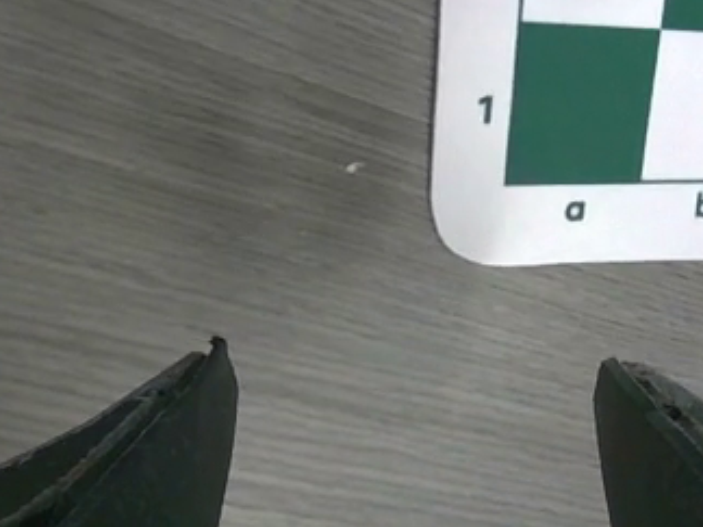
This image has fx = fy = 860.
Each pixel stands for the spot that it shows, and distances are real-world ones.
Q: How far do you reckon the point at (148, 367) is from the point at (250, 341)?
A: 23 millimeters.
Q: Not the pixel distance, the real one: how far is the worktop located at (68, 76) from the point at (688, 417)?
[a] 86 millimeters
[b] 132 millimeters
A: [b] 132 millimeters
Q: From this vantage point, how far off is the worktop located at (68, 76)?
[a] 111 millimeters
[b] 46 millimeters
[c] 71 millimeters
[d] 173 millimeters
A: [d] 173 millimeters
Q: Please tell me the depth of the point at (430, 50) as seen from the camera.
[a] 56 millimeters
[b] 187 millimeters
[c] 102 millimeters
A: [b] 187 millimeters
Q: Work out how far the point at (118, 70) is from the camera's viewpoint.
[a] 91 millimeters
[b] 336 millimeters
[c] 175 millimeters
[d] 647 millimeters
A: [c] 175 millimeters
Q: Estimate the extra distance from the camera to the point at (250, 341) compared with the point at (122, 404).
[a] 78 millimeters
[b] 18 millimeters
[c] 37 millimeters
[d] 8 millimeters
A: [a] 78 millimeters
Q: Order the point at (688, 417) and the point at (402, 335) by distance to the camera: which is closest?
[a] the point at (688, 417)
[b] the point at (402, 335)
A: [a] the point at (688, 417)
Q: is the camera less than 100 millimeters away from the point at (148, 367)
[a] No
[b] Yes
A: [a] No
